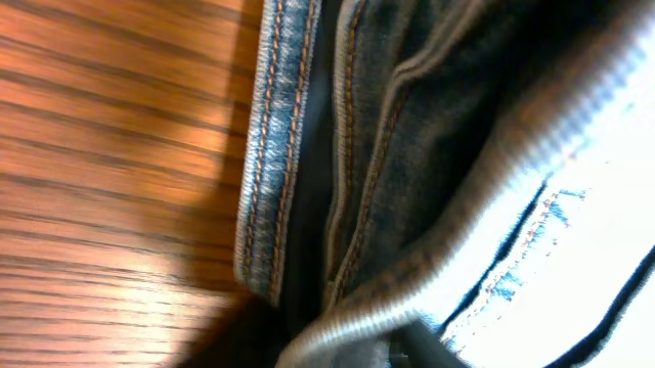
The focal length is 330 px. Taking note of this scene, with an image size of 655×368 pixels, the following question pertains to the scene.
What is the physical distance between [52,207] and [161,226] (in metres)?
0.02

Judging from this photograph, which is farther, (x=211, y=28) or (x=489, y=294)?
(x=489, y=294)

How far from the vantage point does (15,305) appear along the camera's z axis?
82 millimetres

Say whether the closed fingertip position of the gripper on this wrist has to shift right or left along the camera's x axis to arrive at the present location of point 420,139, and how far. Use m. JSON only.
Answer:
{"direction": "right", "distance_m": 0.022}

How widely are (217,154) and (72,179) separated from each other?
1.27 inches

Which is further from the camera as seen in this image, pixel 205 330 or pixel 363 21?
pixel 205 330

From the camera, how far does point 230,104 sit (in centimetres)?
7.6

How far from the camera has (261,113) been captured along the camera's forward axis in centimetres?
7.6

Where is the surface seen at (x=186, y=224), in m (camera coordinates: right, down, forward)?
(-0.036, 0.010, 0.084)

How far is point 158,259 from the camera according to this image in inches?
3.39

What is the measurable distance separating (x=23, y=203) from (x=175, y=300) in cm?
4.2

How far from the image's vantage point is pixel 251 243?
8.7 cm

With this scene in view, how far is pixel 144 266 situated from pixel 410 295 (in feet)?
0.22

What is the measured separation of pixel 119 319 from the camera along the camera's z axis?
90 millimetres

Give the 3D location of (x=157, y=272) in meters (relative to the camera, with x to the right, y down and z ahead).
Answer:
(-0.046, 0.023, 0.087)

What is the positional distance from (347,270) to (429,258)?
0.02 m

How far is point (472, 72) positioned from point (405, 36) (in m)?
0.02

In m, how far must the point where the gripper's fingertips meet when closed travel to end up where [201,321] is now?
0.04

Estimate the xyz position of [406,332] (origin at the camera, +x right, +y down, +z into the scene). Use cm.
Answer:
(1.6, 3.1, 7.0)

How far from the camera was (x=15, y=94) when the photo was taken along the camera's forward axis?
0.216 ft

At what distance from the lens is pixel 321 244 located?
8.8 cm

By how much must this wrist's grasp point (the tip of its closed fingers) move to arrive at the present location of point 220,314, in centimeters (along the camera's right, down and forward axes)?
(-3.1, 0.4, 0.2)

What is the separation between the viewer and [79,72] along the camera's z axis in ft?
0.22
